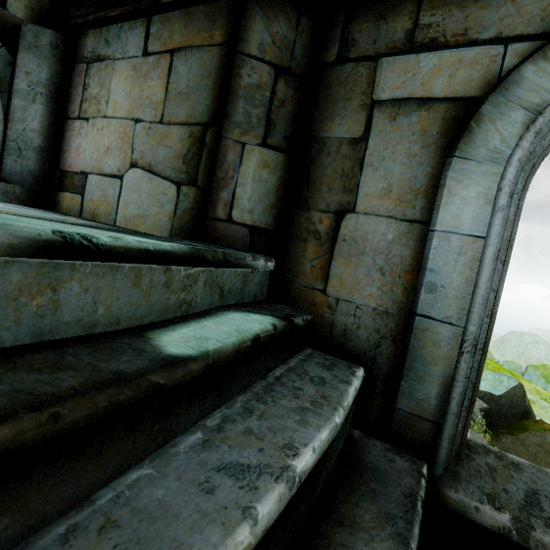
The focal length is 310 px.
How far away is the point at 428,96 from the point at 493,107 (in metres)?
0.30

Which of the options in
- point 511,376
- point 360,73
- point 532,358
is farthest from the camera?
point 532,358

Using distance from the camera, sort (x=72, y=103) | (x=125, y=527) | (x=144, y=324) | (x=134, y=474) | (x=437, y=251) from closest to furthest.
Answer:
(x=125, y=527) → (x=134, y=474) → (x=144, y=324) → (x=437, y=251) → (x=72, y=103)

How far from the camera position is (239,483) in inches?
30.6

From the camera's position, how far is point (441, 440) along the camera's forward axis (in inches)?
57.5

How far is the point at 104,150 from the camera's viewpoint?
2371 mm

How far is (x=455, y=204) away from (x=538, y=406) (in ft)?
130

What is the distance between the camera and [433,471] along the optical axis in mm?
1480

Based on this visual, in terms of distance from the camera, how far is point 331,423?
109 cm

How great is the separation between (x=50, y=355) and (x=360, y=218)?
1.45m

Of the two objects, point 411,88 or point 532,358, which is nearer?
point 411,88

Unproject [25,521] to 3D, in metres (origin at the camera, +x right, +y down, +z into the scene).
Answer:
(-0.43, 0.42, 0.58)

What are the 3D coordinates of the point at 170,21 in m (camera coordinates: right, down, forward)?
(-0.69, -1.69, 2.04)

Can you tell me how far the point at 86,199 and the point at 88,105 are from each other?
749mm

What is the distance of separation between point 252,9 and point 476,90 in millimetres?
1262

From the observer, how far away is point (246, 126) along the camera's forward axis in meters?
1.77

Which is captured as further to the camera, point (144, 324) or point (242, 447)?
point (144, 324)

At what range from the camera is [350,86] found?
67.2 inches

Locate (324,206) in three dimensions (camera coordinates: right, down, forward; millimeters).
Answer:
(288, -400, 1791)

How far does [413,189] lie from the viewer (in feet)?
5.10

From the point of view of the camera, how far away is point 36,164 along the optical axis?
2564 millimetres

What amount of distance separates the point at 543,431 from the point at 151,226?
18934 mm

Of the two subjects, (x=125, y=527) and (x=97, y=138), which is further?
(x=97, y=138)
